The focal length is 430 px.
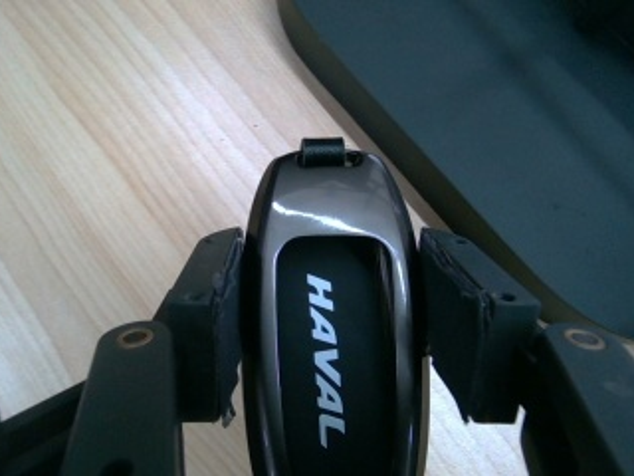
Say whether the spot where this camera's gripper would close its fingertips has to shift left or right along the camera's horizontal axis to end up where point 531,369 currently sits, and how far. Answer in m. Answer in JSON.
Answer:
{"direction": "right", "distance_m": 0.031}

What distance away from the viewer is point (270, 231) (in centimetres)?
8.7

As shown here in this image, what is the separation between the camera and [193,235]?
19.9cm

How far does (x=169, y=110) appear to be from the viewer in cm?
21.1

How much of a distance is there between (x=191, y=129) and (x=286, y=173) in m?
0.134

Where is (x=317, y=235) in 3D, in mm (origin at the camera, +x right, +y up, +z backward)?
(0, 1, -86)

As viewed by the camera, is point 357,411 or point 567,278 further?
point 567,278

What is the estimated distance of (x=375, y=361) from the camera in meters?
0.084

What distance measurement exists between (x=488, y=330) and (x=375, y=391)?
2.6cm

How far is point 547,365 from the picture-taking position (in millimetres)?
65

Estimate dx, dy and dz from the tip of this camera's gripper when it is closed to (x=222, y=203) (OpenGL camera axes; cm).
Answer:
(-4.8, 2.3, -9.1)

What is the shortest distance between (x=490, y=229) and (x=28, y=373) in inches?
8.13

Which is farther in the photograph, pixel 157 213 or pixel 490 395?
pixel 157 213

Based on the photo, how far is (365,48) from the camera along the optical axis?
0.231 m

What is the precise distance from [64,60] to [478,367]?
236 mm

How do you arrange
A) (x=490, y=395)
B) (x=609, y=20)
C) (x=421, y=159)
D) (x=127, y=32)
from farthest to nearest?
(x=609, y=20) → (x=127, y=32) → (x=421, y=159) → (x=490, y=395)

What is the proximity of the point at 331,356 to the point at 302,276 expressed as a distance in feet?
0.054

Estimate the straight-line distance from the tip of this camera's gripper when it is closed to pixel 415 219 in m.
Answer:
0.110

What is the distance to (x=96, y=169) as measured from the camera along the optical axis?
0.201 meters

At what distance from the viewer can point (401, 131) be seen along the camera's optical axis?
0.197 m

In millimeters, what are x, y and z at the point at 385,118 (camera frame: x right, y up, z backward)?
(31, 55, -201)

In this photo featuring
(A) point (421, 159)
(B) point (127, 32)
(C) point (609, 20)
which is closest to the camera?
(A) point (421, 159)

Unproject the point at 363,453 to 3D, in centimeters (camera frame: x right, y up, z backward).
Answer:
(0.9, -4.1, -8.2)

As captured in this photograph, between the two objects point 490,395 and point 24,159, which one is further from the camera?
point 24,159

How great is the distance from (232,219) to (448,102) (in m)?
0.128

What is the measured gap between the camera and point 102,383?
0.183 feet

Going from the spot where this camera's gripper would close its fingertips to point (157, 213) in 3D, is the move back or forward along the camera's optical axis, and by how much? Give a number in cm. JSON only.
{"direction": "forward", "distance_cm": 8.7}
